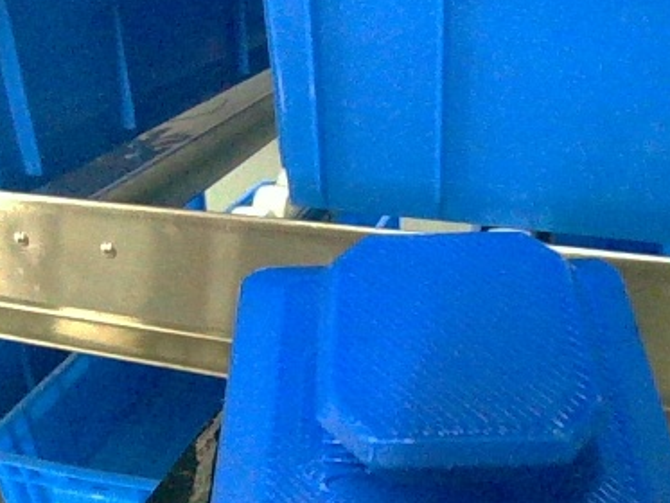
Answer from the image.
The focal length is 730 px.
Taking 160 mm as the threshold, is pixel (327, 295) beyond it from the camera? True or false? false
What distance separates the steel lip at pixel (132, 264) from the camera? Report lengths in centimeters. Its depth is about 38.5 cm.
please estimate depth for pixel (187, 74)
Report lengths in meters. Roughly 0.577 m from the viewpoint.
